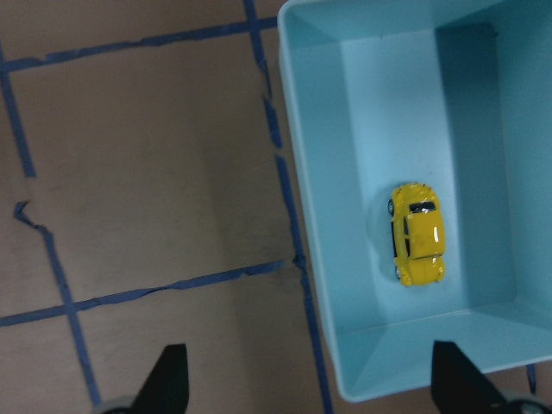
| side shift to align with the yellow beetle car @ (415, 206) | 5 inches right |
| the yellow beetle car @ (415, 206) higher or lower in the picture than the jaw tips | higher |
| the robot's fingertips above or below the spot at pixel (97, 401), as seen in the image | above |
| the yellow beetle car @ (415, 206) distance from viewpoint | 15 inches |
